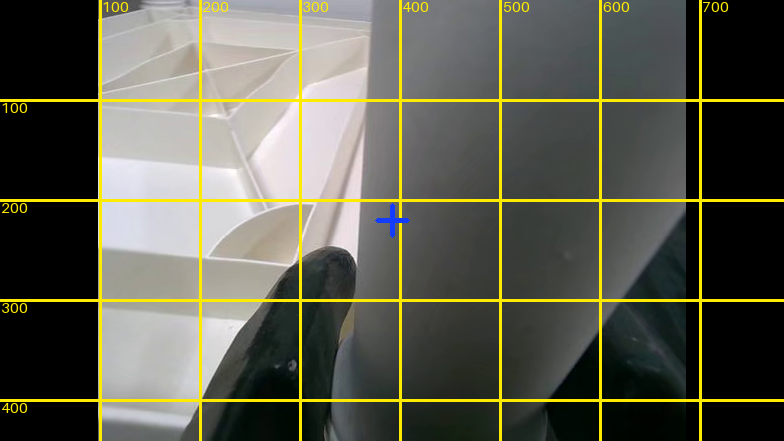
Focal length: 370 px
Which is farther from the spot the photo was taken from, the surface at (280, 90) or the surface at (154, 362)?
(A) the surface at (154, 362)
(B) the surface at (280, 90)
(B)

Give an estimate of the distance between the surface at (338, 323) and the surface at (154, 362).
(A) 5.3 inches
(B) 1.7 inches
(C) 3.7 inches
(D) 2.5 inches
(C)

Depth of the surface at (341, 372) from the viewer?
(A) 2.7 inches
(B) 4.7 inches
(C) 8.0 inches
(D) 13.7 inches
(A)

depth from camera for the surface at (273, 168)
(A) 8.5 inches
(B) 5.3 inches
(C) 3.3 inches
(A)

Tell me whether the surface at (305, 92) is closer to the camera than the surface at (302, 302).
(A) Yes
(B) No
(B)

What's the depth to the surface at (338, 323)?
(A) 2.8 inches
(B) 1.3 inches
(A)

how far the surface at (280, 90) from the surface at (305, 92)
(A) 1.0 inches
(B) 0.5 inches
(A)

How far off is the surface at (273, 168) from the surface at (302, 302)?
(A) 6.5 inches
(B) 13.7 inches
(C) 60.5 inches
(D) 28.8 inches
(A)

